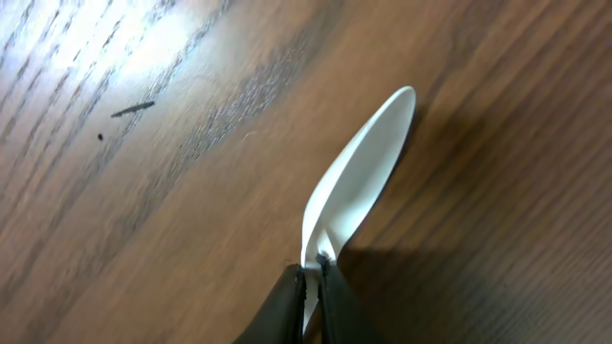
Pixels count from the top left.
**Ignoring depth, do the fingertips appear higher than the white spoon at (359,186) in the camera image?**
no

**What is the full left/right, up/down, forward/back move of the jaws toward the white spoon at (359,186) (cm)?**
right: 1.8, then up: 2.3, then forward: 2.0

